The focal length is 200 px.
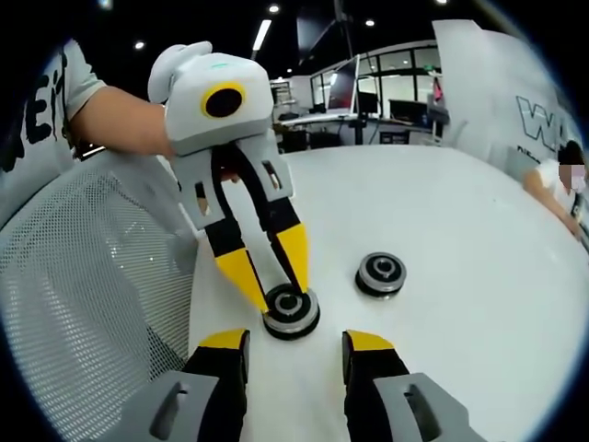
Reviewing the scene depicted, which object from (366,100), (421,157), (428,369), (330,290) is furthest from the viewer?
(366,100)

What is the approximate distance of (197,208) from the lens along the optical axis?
0.380 feet

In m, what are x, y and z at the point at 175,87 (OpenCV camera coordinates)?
(-0.070, -0.084, 0.072)

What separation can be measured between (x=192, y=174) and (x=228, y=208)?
0.036 meters

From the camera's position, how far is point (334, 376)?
0.102m

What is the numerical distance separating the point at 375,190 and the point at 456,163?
49.6cm

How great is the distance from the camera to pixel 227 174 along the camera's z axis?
0.165 metres

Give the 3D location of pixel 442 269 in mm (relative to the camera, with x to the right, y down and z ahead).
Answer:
(150, 37, 158)

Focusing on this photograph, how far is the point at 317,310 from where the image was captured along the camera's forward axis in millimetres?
127

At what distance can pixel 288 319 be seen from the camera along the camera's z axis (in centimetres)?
12.1

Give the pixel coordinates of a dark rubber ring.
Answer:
[290, 331]

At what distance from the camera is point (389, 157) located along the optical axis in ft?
1.627

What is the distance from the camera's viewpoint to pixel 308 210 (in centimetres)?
26.9

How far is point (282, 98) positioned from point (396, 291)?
15.675 feet

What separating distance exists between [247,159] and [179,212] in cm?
19.2

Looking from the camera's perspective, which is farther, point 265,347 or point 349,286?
point 349,286

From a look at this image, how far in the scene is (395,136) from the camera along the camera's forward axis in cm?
166.5

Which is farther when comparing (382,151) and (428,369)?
(382,151)
